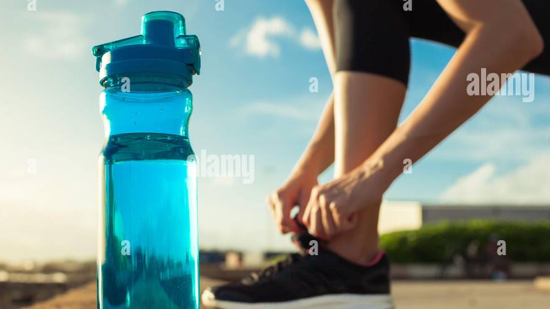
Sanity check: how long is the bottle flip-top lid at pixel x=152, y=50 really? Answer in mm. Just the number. 73
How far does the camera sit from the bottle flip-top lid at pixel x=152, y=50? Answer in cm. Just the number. 58.6
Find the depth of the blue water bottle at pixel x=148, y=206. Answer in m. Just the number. 0.590
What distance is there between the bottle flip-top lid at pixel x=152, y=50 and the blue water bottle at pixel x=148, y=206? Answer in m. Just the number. 0.107
